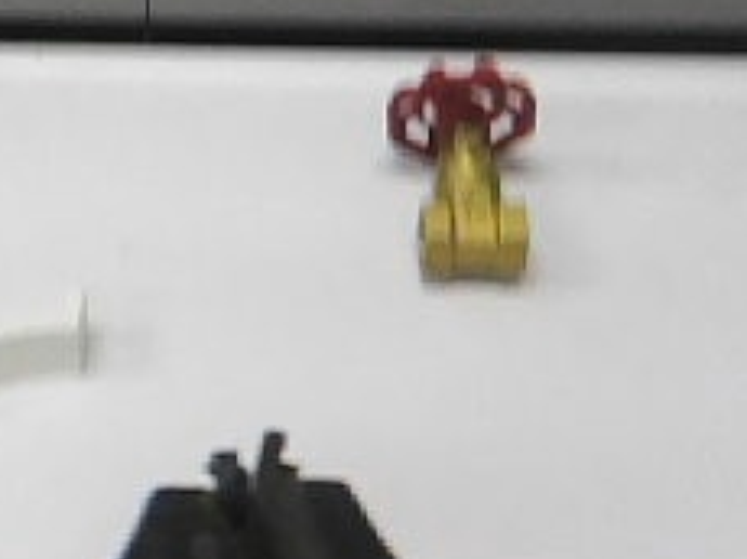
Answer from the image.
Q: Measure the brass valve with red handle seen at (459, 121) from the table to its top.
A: 40 mm
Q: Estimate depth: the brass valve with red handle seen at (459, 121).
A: 542 mm
